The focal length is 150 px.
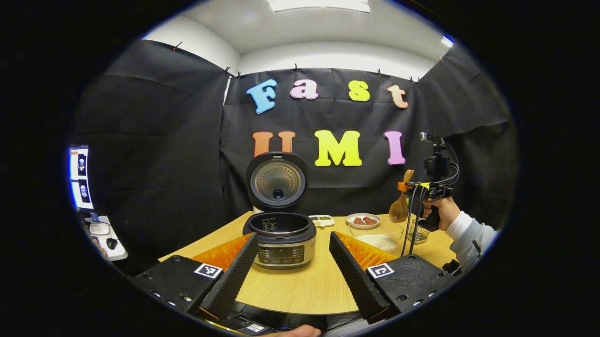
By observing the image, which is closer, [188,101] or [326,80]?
[188,101]

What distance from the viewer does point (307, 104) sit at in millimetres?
1021

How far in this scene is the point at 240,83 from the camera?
1021 mm

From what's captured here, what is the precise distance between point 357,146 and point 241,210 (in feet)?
3.320

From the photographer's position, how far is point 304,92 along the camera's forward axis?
1009 mm

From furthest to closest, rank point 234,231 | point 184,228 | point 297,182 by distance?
1. point 184,228
2. point 234,231
3. point 297,182

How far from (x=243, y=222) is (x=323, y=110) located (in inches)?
39.31

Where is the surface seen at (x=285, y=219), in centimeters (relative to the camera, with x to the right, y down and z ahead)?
(-5.1, 20.3, 51.6)

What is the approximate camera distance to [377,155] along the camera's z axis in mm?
980

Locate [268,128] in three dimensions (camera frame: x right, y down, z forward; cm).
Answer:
(-22.2, -34.7, 103.8)

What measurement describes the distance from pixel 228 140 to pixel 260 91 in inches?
20.38

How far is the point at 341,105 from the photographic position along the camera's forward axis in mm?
1003

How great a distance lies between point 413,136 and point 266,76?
4.355 feet

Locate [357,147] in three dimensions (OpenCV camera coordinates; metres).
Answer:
(0.424, -0.186, 1.013)

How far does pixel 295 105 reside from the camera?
40.47 inches

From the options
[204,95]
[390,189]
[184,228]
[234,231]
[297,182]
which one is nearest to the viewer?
[297,182]

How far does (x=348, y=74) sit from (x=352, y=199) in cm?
116.2

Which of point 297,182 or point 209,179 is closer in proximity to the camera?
point 297,182

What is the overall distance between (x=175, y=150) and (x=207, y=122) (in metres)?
0.340

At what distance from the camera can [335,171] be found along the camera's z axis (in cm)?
102.6

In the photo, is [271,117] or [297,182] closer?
[297,182]

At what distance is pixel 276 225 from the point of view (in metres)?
0.516

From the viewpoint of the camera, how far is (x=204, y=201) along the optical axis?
2.754ft
